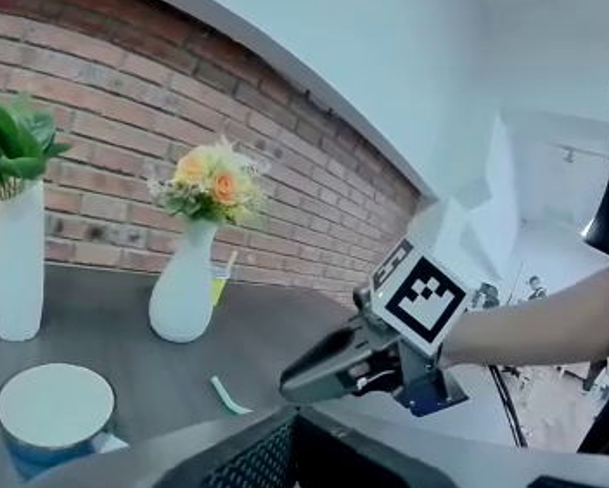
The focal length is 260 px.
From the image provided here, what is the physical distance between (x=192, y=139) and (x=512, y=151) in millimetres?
3843

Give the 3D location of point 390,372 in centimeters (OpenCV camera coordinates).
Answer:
(8.0, 11.7, 21.5)

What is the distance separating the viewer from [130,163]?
568 millimetres

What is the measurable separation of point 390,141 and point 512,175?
124.19 inches

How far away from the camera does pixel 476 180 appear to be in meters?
1.368

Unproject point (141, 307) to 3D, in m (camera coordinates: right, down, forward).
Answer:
(-0.324, 0.118, 0.454)

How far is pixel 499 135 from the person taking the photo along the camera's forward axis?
1411 millimetres

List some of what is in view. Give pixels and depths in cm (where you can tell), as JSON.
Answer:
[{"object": "straw", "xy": [225, 397], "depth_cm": 28.4}, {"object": "cup", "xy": [57, 410]}]

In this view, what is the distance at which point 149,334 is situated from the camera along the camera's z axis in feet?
1.213

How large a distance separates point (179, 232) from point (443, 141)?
1410mm

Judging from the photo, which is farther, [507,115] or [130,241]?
[507,115]

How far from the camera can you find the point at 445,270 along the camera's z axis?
0.629 feet

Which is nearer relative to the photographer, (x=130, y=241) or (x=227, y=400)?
(x=227, y=400)

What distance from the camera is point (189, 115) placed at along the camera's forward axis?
2.089 feet

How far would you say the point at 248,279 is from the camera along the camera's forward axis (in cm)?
88.0

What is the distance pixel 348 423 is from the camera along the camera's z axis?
8.2 cm

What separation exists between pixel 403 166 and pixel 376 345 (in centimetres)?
117.9

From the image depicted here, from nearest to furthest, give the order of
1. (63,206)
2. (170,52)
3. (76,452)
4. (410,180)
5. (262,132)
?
(76,452), (63,206), (170,52), (262,132), (410,180)
